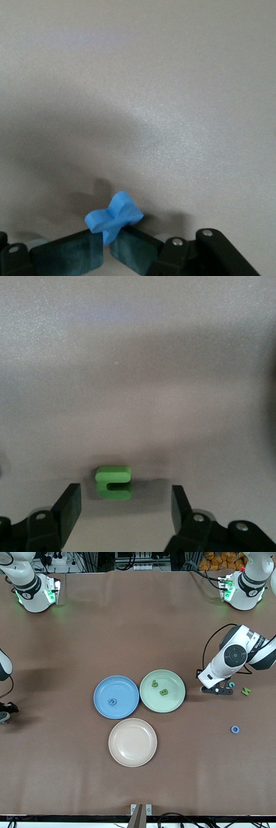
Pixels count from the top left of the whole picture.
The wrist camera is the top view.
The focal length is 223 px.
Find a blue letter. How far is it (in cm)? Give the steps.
Pixel: (113, 217)
Opposite edges: (93, 233), (133, 202)
Apparent span = √((133 - 93)² + (233 - 202)²) = 51 px
Physical span ≈ 2.7 cm
Distance = focal length · physical span / apparent span = 223 · 2.7 / 51 = 11.8 cm
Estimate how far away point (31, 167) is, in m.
0.13
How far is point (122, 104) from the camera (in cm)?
13.2
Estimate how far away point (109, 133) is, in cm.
13.2
